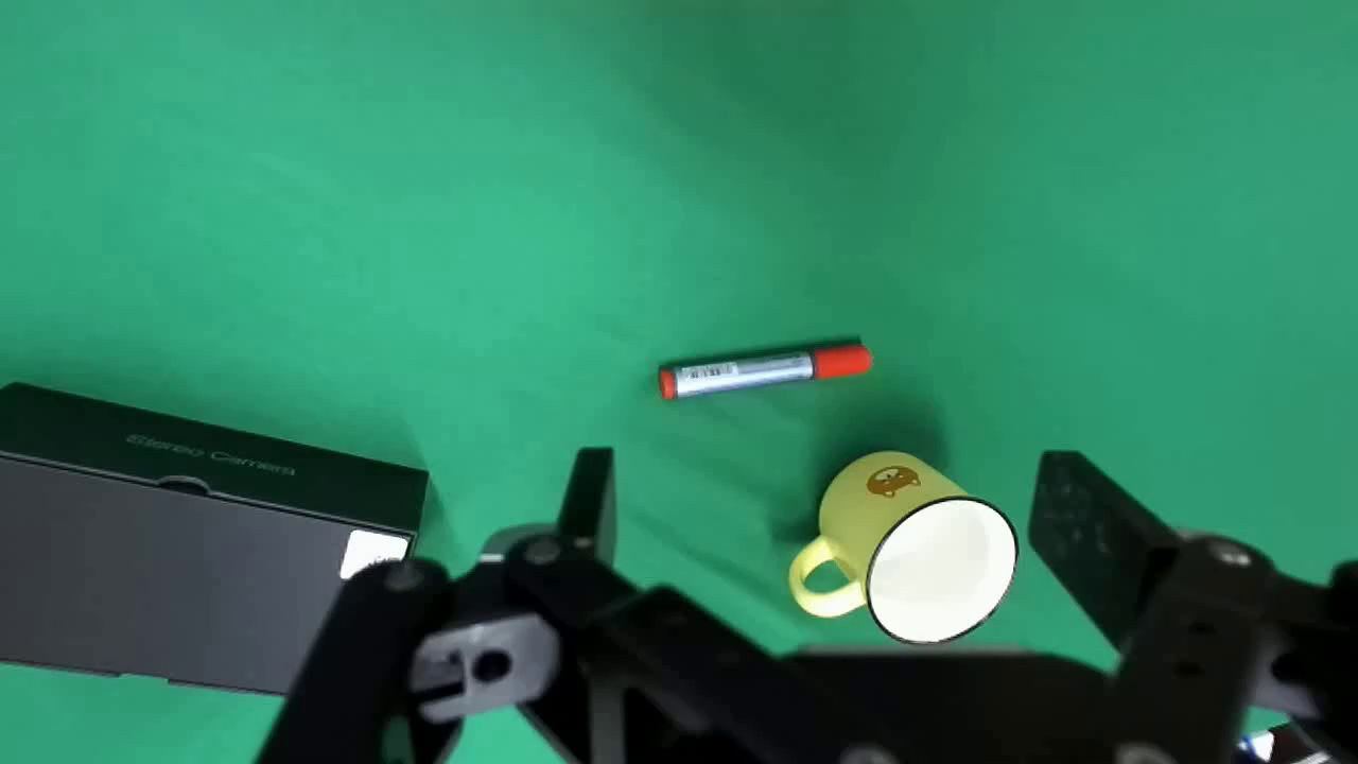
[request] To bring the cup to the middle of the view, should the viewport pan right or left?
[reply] right
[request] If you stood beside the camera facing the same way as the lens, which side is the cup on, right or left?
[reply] right
